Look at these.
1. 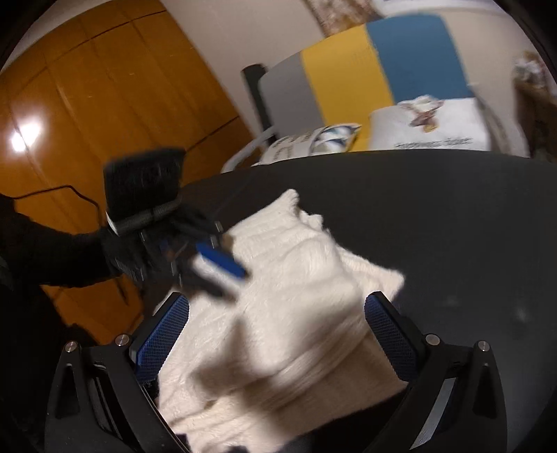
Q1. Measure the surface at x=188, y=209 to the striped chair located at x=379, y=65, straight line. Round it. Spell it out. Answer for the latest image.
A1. Ninety-two centimetres

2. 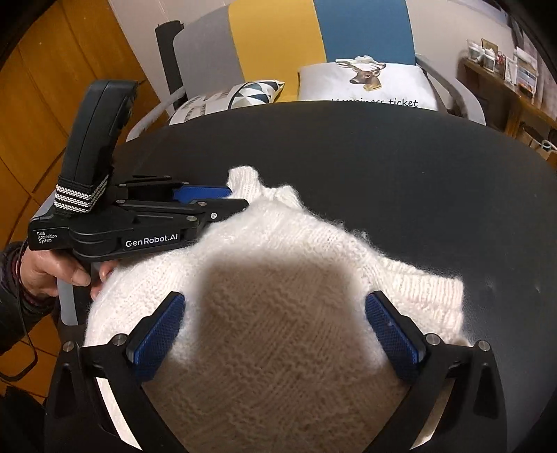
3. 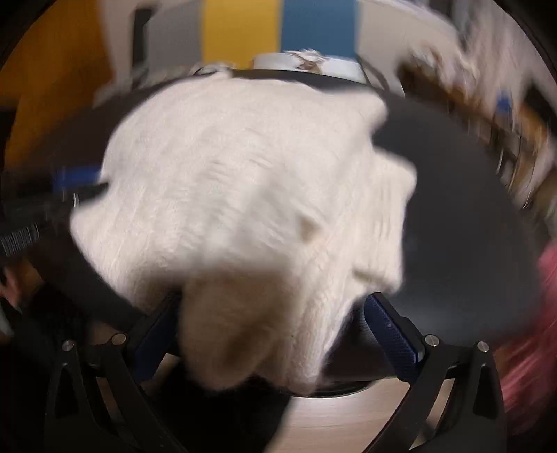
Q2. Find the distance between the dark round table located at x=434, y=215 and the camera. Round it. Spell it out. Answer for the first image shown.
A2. Twenty centimetres

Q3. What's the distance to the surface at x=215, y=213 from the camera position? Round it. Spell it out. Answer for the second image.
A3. Sixteen centimetres

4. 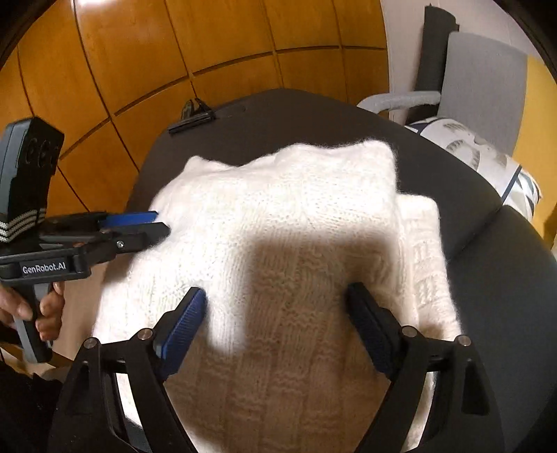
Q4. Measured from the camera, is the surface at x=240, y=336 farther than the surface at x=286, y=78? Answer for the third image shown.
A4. No

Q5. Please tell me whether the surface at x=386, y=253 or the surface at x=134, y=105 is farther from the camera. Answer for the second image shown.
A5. The surface at x=134, y=105

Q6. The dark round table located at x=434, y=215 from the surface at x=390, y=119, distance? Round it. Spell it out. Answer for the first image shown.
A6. Sixty centimetres

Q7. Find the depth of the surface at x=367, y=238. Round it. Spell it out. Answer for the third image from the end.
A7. Fifteen centimetres

